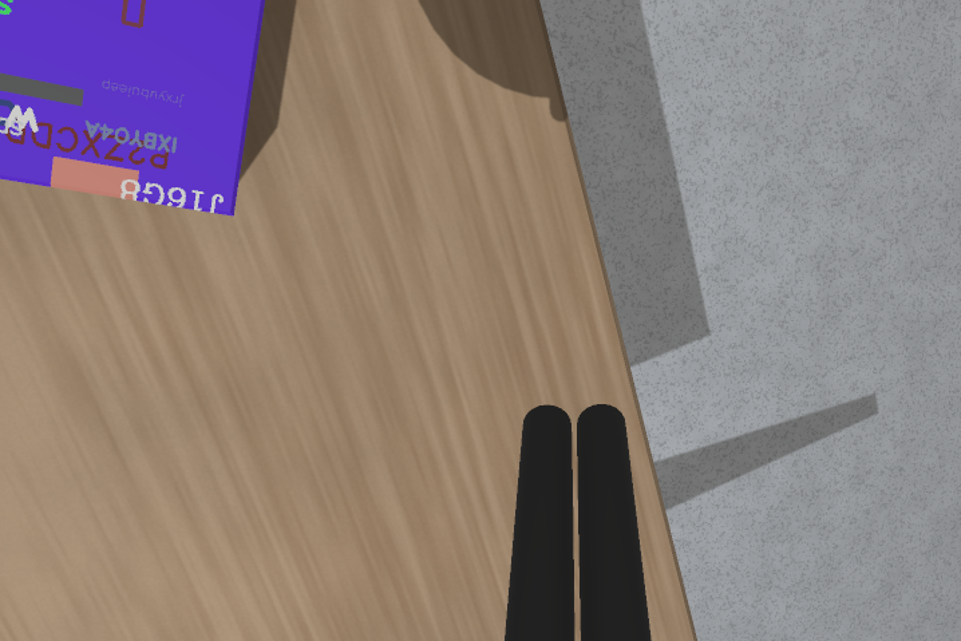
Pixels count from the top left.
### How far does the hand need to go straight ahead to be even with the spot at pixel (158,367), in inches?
3.2in

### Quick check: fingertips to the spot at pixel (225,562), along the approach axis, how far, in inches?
3.1in

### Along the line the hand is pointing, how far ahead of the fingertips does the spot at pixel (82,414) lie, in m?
0.075m

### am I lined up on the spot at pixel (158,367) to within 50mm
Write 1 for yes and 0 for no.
0

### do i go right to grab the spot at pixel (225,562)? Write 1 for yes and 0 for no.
0

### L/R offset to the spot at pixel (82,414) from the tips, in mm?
113mm to the left

